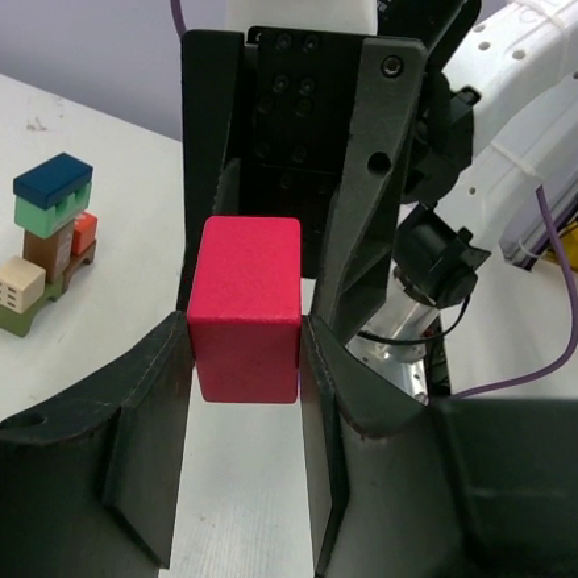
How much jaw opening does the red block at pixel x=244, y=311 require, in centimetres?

Probably around 3.2 centimetres.

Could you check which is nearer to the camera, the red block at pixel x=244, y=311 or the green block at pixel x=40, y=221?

The red block is the nearer one.

